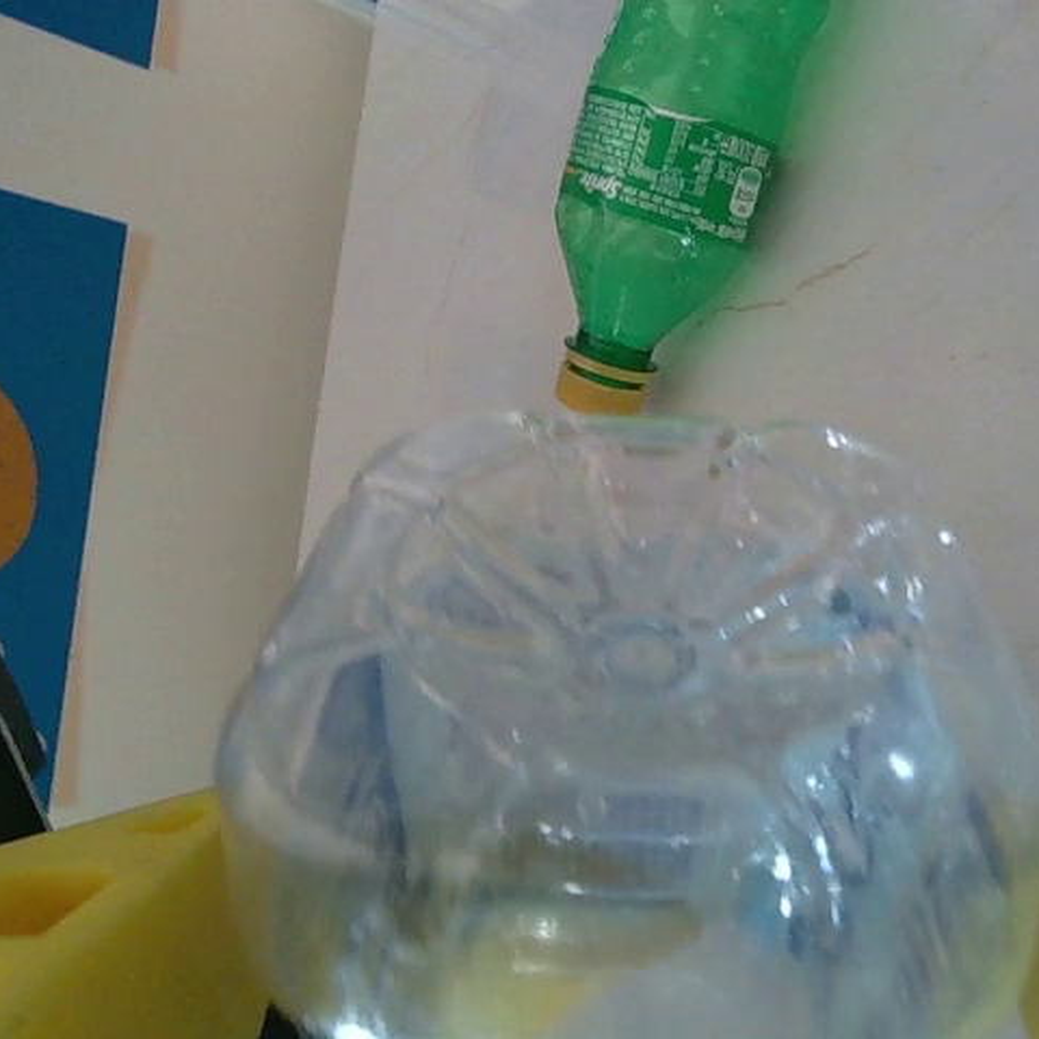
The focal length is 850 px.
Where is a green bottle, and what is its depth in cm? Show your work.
Position in the image: (691, 87)
Edges: (567, 160), (754, 223)
Size in pixels = √((754 - 567)² + (223 - 160)²) = 197 px
Actual size ≈ 5.8 cm
Depth = focal length × actual size / size in pixels = 850 × 5.8 / 197 = 25.0 cm
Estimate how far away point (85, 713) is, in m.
0.585
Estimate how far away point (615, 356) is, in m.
0.268
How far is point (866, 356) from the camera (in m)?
0.231
